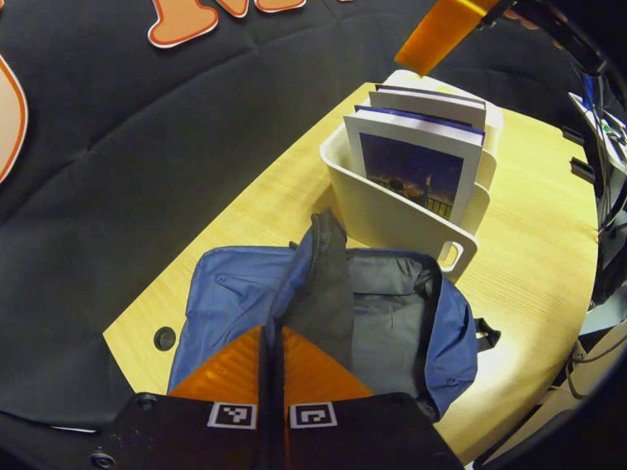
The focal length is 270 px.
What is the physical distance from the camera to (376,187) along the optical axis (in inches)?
12.41

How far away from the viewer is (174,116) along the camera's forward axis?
1.095 ft

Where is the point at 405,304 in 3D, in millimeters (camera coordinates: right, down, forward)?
(140, 116, 368)

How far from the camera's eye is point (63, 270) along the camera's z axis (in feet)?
0.94

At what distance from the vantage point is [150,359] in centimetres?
38.4

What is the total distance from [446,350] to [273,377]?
0.987 ft

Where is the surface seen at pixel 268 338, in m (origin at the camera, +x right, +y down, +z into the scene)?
(-0.022, 0.063, 0.130)

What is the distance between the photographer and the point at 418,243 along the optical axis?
0.36 metres

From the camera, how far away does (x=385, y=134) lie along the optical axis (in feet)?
0.93

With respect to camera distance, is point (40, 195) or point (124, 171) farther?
point (124, 171)

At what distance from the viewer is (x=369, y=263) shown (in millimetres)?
399

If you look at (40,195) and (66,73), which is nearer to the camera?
(66,73)

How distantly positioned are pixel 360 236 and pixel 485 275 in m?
0.24

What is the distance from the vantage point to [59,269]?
0.912 feet

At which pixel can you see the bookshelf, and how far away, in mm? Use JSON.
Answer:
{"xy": [396, 218], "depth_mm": 348}

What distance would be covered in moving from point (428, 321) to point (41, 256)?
0.59 m

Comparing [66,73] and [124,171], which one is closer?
[66,73]

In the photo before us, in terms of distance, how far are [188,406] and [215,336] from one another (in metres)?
0.28
